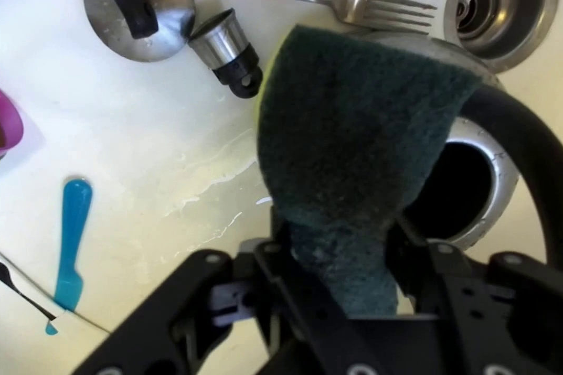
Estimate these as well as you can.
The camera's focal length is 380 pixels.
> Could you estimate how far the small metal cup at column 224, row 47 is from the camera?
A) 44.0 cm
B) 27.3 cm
B
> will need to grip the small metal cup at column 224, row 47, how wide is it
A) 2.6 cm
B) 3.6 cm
B
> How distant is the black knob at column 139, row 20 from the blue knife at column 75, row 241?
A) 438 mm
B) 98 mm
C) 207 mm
C
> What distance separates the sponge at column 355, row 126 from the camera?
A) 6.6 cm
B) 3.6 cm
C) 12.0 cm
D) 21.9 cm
C
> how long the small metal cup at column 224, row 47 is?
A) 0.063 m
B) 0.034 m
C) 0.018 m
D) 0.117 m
A
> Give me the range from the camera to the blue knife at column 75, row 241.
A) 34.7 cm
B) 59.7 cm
A
